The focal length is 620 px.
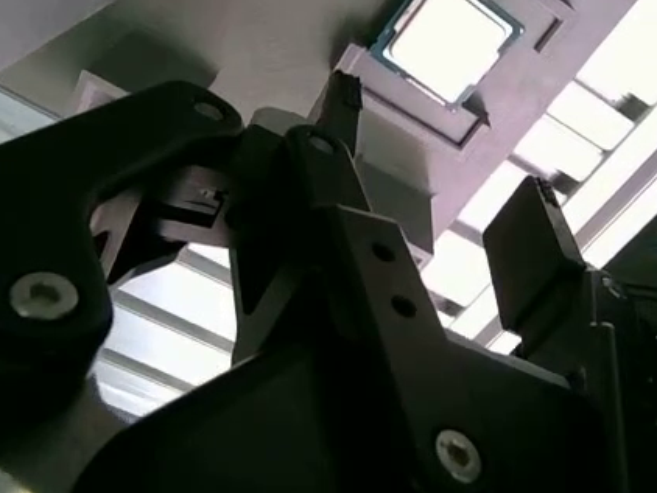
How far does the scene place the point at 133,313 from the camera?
1.007ft

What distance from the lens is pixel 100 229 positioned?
3.54 inches

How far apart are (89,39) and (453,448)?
20.7cm

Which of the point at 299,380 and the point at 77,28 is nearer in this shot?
the point at 299,380

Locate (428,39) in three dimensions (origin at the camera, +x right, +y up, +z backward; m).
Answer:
(0.033, 0.067, -0.193)

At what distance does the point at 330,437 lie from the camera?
0.070m

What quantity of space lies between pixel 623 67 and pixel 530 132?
0.135ft

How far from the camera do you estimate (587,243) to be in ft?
0.849

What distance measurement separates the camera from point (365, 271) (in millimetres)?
84

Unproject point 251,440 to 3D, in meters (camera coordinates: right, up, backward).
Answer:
(-0.008, -0.020, -0.066)

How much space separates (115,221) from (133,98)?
0.075ft

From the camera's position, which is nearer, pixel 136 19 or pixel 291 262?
pixel 291 262

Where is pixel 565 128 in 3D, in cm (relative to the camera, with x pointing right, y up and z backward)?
(9.2, 4.6, -22.8)

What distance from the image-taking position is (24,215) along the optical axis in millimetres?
76

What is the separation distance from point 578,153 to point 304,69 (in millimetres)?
112

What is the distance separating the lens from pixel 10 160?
0.271ft

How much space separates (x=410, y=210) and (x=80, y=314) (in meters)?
0.170

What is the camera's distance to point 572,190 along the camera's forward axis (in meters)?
0.245

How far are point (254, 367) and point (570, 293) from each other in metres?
0.072

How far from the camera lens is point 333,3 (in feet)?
0.667

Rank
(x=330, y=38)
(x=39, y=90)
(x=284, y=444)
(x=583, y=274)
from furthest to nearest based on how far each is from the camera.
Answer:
1. (x=39, y=90)
2. (x=330, y=38)
3. (x=583, y=274)
4. (x=284, y=444)

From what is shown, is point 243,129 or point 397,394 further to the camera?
point 243,129

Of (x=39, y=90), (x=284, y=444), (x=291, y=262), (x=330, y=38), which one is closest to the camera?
(x=284, y=444)
